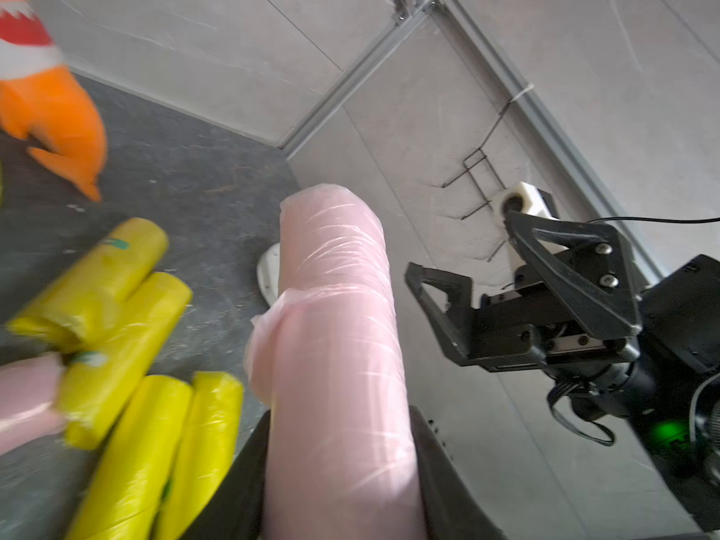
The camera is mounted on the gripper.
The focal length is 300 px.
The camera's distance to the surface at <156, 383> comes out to 10 inches.
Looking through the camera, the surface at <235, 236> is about 19 inches away.
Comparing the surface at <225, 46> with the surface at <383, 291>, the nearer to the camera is the surface at <383, 291>.
